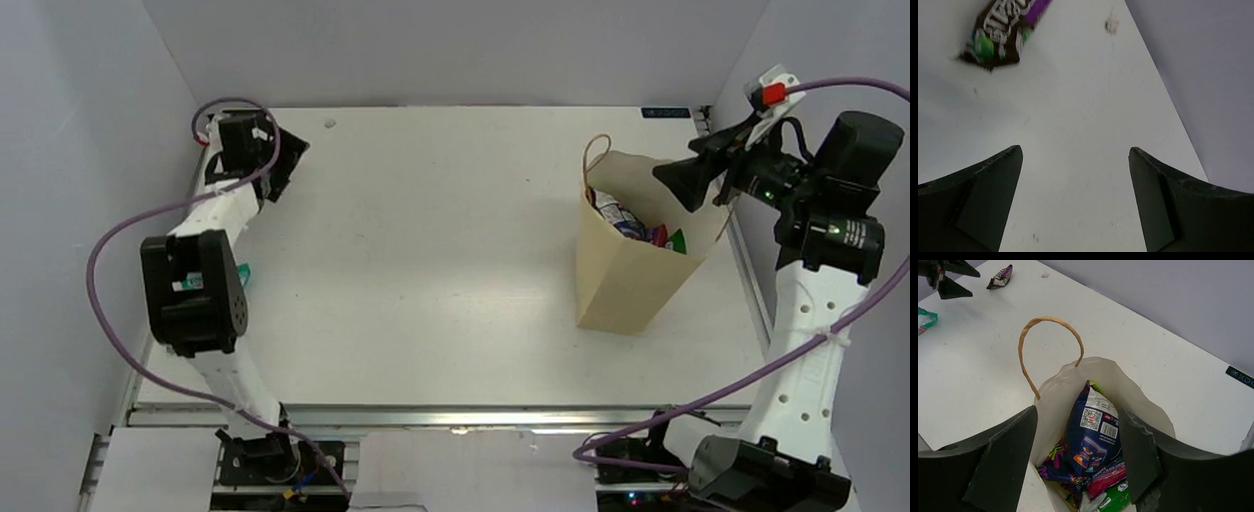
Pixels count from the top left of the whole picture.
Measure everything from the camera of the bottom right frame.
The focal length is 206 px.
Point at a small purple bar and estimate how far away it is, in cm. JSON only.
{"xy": [999, 277], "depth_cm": 75.3}
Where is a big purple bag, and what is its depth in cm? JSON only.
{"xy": [1091, 433], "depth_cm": 33.0}
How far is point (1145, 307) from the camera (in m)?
0.66
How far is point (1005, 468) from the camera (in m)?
0.09
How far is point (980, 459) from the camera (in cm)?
7.1
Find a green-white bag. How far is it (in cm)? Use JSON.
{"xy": [1112, 499], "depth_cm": 34.3}
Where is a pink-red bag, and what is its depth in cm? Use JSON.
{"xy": [1104, 477], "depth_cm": 35.5}
